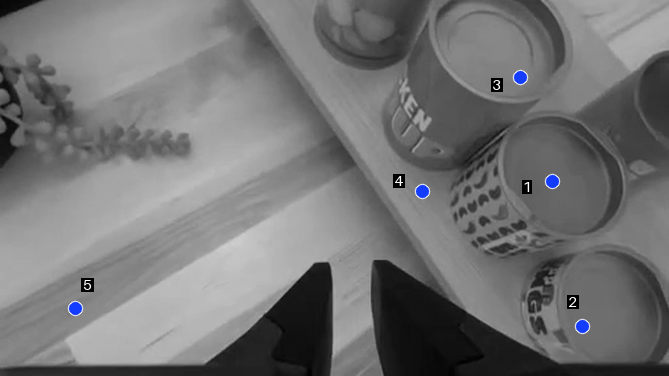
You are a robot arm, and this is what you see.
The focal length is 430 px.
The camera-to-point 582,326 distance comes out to 21.4 cm.
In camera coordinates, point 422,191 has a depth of 25.5 cm.
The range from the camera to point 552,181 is 20.9 cm.
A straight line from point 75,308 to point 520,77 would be 27.5 cm long.
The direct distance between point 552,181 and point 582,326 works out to 7.4 cm.
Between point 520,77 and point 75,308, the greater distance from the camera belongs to point 75,308.
